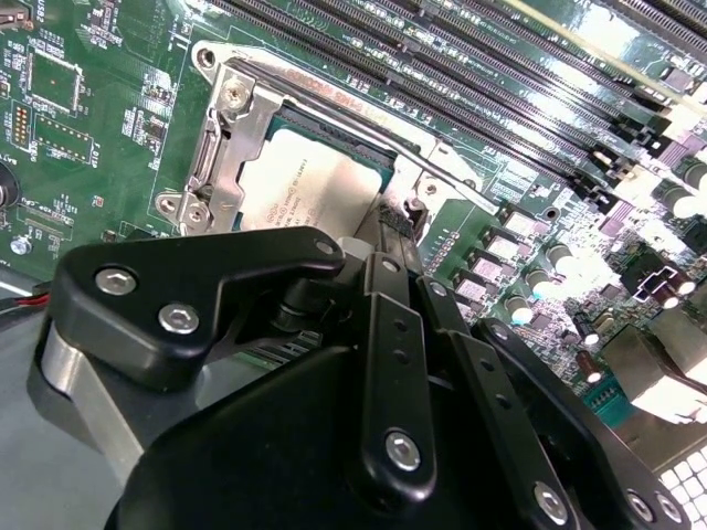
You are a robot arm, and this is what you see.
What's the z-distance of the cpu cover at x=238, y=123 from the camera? I'd estimate 13.8 cm.
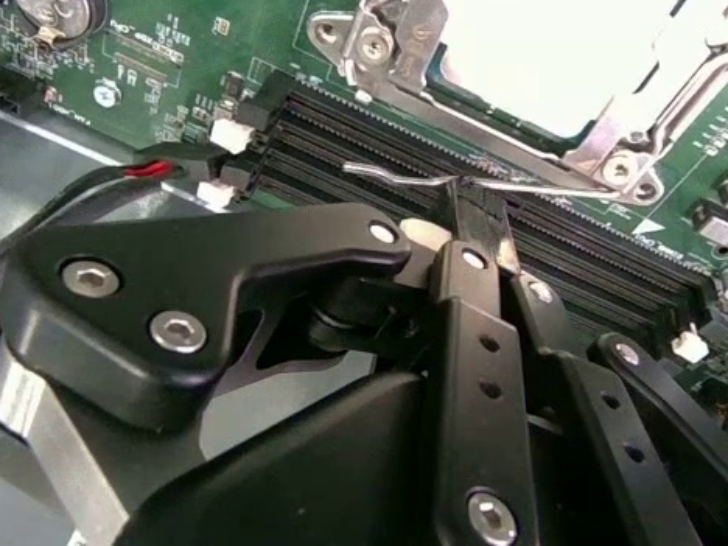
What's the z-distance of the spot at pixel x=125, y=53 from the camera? I'd estimate 17.1 cm.
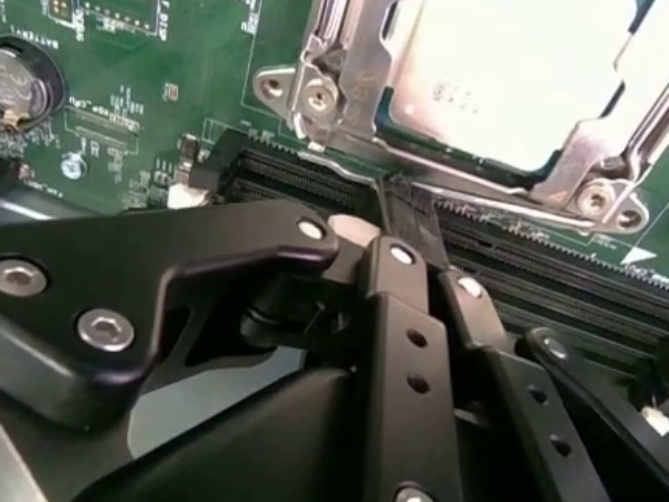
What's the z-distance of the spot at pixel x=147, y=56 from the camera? I'd estimate 15.3 cm.
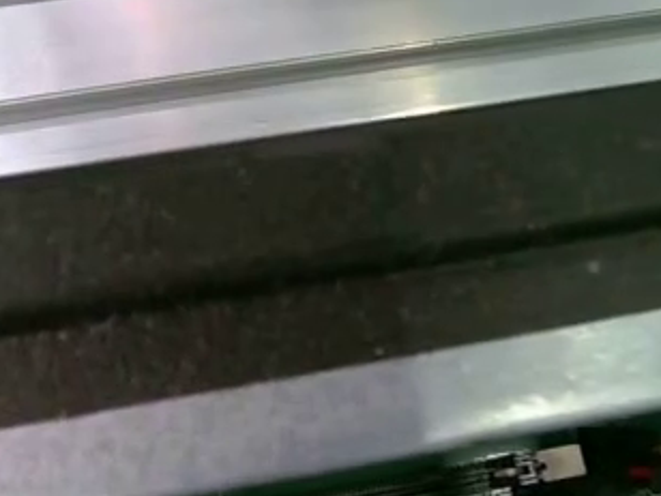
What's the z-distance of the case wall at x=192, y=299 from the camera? I'd estimate 4.5 cm.
